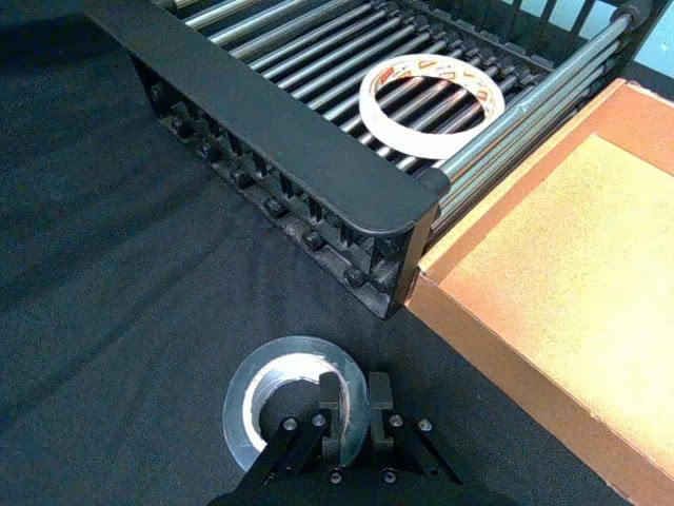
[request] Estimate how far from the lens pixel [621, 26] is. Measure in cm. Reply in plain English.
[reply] The depth is 21.8 cm.
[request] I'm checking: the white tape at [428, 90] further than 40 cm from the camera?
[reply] No.
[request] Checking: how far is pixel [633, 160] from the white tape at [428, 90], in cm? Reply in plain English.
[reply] It comes to 14.6 cm.
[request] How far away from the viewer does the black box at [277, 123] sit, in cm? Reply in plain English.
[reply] It's roughly 16.1 cm from the lens.
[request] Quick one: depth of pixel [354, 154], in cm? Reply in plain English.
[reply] It's about 15.1 cm away.
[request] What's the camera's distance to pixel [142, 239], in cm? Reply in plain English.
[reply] Depth: 23.4 cm.
